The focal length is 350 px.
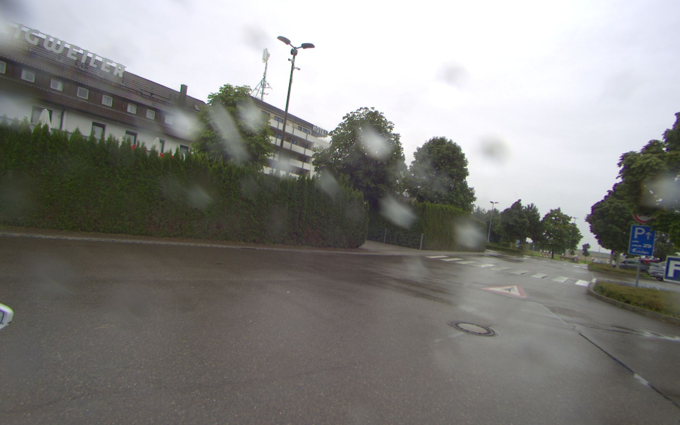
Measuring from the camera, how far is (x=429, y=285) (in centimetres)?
943

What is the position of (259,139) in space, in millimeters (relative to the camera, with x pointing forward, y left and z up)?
(15081, 3549, 3451)

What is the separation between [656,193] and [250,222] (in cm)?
1316

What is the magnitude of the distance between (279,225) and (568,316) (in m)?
10.3

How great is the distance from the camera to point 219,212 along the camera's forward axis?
12.9 metres

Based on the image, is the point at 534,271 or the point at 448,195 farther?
the point at 448,195

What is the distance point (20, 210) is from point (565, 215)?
249ft

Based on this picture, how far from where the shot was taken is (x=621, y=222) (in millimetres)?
26314

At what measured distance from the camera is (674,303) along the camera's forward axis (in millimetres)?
9080

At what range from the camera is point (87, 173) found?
10.6 m

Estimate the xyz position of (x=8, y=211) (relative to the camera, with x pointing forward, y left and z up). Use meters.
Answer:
(9.69, 9.23, 0.29)

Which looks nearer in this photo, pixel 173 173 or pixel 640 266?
pixel 173 173

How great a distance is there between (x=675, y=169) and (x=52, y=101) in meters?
36.4

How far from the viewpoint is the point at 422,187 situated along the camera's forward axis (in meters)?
36.7

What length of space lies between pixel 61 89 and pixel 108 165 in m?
24.3

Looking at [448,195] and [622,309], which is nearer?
[622,309]

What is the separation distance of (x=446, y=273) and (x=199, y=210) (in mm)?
9142

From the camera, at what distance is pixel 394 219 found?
22.8 meters

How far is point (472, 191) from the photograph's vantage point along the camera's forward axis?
121ft

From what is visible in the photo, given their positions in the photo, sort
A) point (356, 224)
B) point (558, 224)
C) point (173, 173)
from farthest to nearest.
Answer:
point (558, 224), point (356, 224), point (173, 173)

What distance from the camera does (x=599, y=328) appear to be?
6915mm

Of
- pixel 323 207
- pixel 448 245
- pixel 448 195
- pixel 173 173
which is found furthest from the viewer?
pixel 448 195

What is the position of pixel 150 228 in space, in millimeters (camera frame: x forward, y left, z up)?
(11745, 6429, -225)
